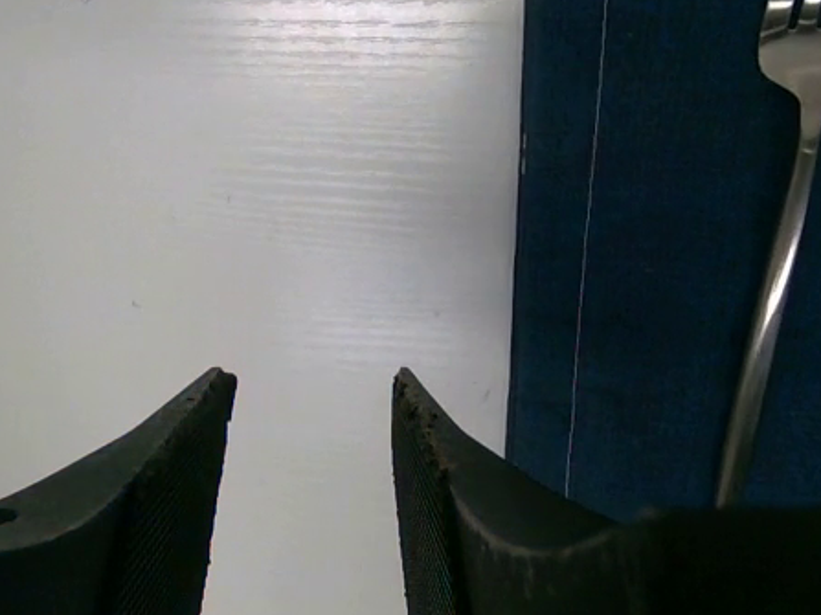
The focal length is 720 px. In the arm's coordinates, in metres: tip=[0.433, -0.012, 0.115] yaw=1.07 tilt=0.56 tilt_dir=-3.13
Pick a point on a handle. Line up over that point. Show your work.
Handle: at (768, 314)
Going straight down, the gripper lands at: (409, 233)
Gap right in the image ≈ 0.109 m
Gap up in the image ≈ -0.012 m
Image right, in the arm's axes = (cos(yaw), sin(yaw)) = (cos(1.07), sin(1.07)) = (0.480, 0.877)
Image up, in the arm's axes = (-sin(yaw), cos(yaw)) = (-0.877, 0.480)
Move = gap right × image right + gap up × image up = 0.109 × (0.480, 0.877) + (-0.012) × (-0.877, 0.480) = (0.063, 0.090) m
Target = tip + move = (0.433, -0.012) + (0.063, 0.090) = (0.496, 0.078) m
Distance to move = √(0.063² + 0.090²) = 0.110 m
Lined up to begin with (within 0.02 m)? 0.110 ≥ 0.02, so no
